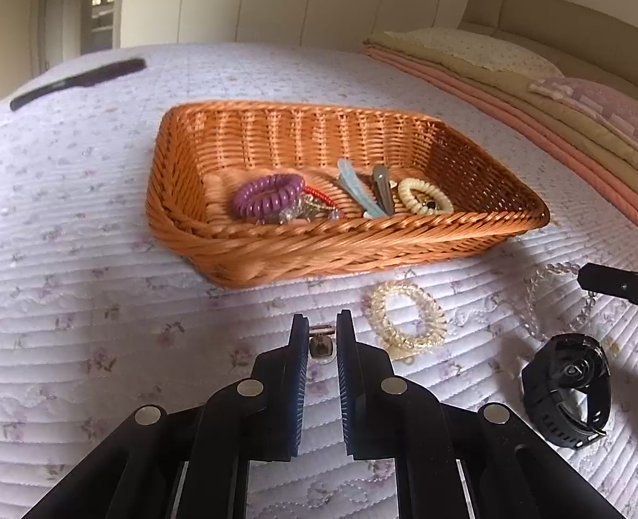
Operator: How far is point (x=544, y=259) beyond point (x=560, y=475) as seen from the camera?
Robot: ~235 millimeters
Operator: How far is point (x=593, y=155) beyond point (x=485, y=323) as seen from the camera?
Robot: ~347 millimeters
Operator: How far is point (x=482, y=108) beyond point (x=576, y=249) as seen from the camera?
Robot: ~518 millimeters
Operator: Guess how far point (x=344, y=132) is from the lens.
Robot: ~305 millimeters
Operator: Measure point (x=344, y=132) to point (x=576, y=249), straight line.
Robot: ~311 millimeters
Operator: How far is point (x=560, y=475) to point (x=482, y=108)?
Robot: ~1031 millimeters
